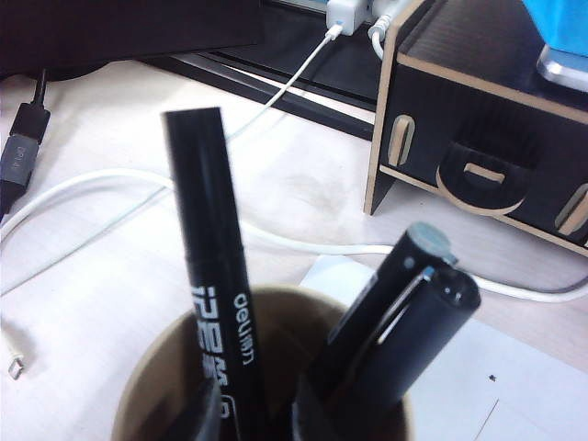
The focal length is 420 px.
Is the blue wet-wipe pack still farther away than 10 inches along the line the tool tip is pointing? no
How far laterally do the gripper fingers have to travel to be aligned with the blue wet-wipe pack? Measure in inches. 3.9 right
